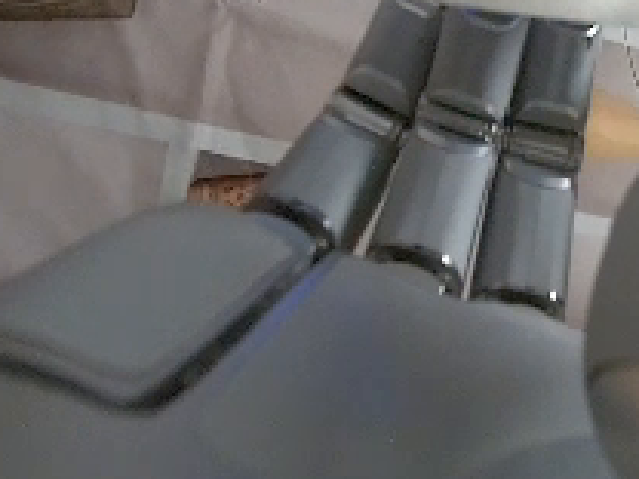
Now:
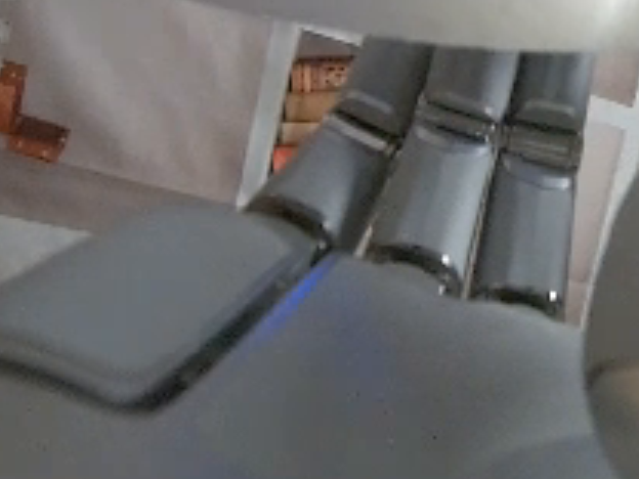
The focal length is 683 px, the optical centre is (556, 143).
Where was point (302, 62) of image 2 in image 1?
[201, 183]
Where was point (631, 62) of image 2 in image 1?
hidden
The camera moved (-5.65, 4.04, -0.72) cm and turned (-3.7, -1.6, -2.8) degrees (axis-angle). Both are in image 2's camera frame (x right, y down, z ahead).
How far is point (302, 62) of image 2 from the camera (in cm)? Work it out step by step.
Same point in image 1: (201, 183)
Lens distortion: small
Without the rotation = (201, 183) rotated by (3.7, 1.6, 2.8) degrees = (225, 122)
Disparity in x = 225 - 302 = -77 px
Pixels from centre = 225 - 556 = -331 px
Depth = (focal length * move right - pixels from centre * move ahead) / disparity = (683 * (-5.65) - (-331) * (-0.72)) / (-77) = (-3858.95 - 238.32) / (-77) = -4097.27 / (-77) = 53.2 cm
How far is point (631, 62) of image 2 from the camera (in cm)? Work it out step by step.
Same point in image 1: hidden, so can't triangulate
Depth ~ 59.0 cm
